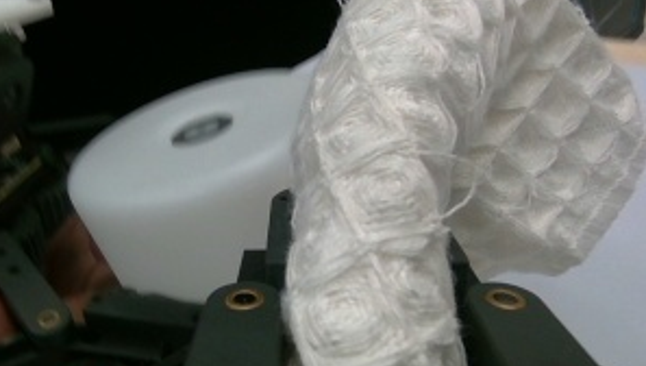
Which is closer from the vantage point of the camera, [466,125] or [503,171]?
[466,125]

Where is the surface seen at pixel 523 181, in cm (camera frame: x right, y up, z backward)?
(4.5, 0.0, -10.7)

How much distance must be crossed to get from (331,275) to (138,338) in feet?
0.38

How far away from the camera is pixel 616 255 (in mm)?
237

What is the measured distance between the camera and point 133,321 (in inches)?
6.03

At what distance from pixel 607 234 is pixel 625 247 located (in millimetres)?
12

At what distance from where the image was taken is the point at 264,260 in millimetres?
91

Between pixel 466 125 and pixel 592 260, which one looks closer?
pixel 466 125

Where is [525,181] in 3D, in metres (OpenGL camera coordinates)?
(0.045, 0.000, -0.107)

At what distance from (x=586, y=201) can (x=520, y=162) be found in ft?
0.09

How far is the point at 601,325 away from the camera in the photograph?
8.19 inches

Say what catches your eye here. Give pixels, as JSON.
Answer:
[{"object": "cloth", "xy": [455, 157]}, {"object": "cup", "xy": [175, 201]}]

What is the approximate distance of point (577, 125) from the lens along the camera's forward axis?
107 mm

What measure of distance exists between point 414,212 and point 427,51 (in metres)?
0.03

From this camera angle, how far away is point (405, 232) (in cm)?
6.6

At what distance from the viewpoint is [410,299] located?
6.3 centimetres

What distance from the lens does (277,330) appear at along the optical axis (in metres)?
0.07

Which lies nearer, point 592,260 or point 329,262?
point 329,262
